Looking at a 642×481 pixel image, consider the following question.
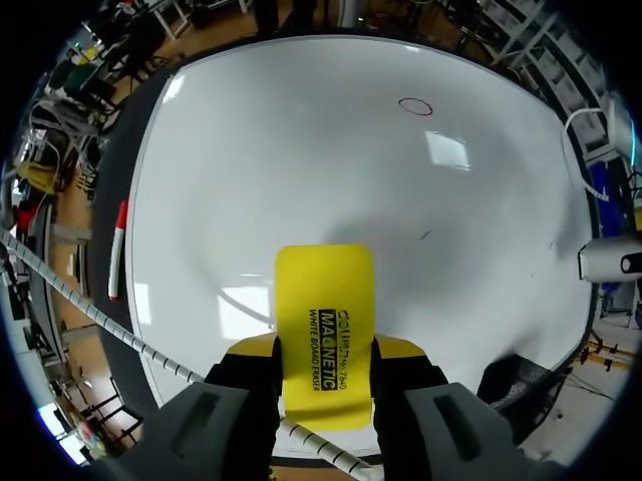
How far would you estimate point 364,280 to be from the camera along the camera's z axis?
0.315ft

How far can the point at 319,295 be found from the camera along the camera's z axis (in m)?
0.09

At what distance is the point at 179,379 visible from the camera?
0.559 ft

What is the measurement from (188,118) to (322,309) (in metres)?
0.28

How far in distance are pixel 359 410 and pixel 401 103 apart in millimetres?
275

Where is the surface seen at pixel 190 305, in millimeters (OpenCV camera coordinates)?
(-138, 61, 176)

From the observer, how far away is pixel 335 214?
0.595ft

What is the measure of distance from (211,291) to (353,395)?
15.7 centimetres

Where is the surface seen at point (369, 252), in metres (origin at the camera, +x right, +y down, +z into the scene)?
(0.020, 0.003, 0.099)

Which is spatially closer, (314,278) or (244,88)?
(314,278)

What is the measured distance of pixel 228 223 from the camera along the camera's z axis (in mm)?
181

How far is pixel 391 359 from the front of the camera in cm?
7.3

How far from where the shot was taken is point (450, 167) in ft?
0.60

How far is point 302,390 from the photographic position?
0.09 m

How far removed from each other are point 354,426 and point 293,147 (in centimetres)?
22.2

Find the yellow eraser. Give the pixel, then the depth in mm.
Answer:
(324, 311), 92 mm

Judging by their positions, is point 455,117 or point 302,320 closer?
point 302,320
